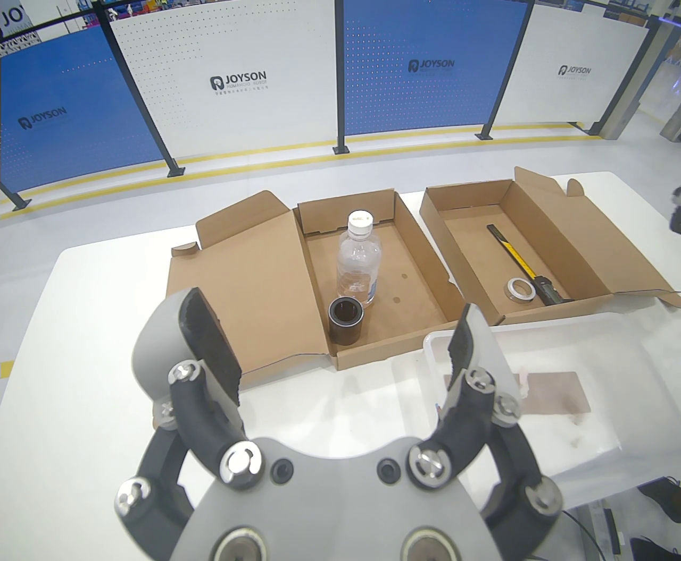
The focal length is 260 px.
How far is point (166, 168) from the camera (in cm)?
220.4
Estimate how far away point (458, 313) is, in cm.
40.3
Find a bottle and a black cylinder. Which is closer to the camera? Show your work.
Bottle: pixel (360, 250), depth ≈ 33.2 cm
Black cylinder: pixel (346, 312), depth ≈ 38.3 cm
Comparison: 33.2 < 38.3
Answer: bottle
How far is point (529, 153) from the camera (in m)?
2.287
